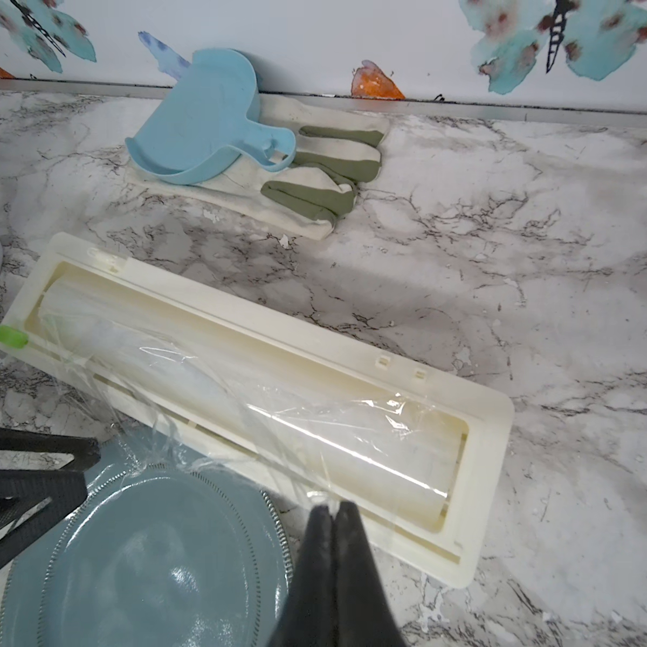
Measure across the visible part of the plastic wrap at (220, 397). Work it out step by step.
Physical span ≈ 27.2 cm
Edge pixels: (40, 328), (450, 486)
Span in the image = √((450 - 40)² + (486 - 328)²) = 439 px
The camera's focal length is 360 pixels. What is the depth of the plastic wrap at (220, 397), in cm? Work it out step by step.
Depth = focal length × physical span / span in the image = 360 × 27.2 / 439 = 22.3 cm
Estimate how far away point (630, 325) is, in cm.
26.2
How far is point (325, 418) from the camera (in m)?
0.199
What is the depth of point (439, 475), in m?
0.183
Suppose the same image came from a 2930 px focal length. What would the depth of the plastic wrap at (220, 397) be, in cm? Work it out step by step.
Depth = focal length × physical span / span in the image = 2930 × 27.2 / 439 = 181.5 cm
